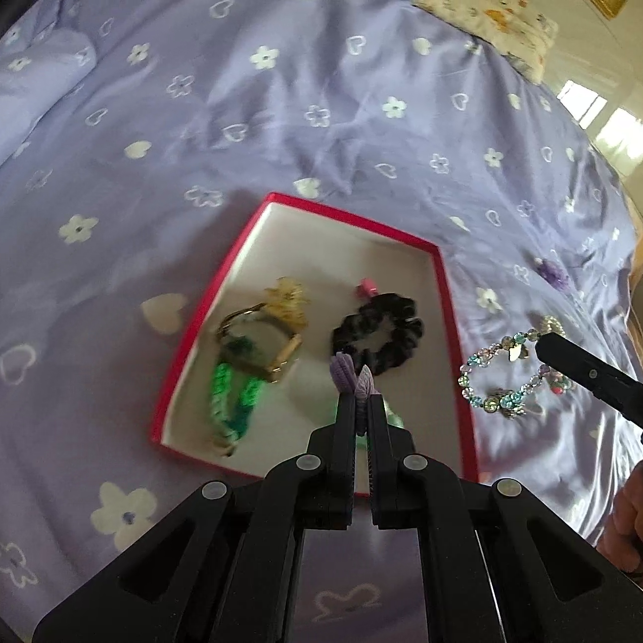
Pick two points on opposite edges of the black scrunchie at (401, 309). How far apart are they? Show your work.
Actual size ≈ 5.8 cm
Opposite edges: (358, 308), (401, 364)
Apparent size = sqrt((401 - 358)^2 + (364 - 308)^2) = 71 px
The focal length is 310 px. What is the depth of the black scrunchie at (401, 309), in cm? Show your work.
Depth = focal length * actual size / apparent size = 310 * 5.8 / 71 = 25.3 cm
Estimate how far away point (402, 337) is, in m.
0.251
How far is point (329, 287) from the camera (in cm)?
28.8
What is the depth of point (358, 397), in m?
0.122
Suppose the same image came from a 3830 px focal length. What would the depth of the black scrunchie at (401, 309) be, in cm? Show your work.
Depth = focal length * actual size / apparent size = 3830 * 5.8 / 71 = 312.9 cm
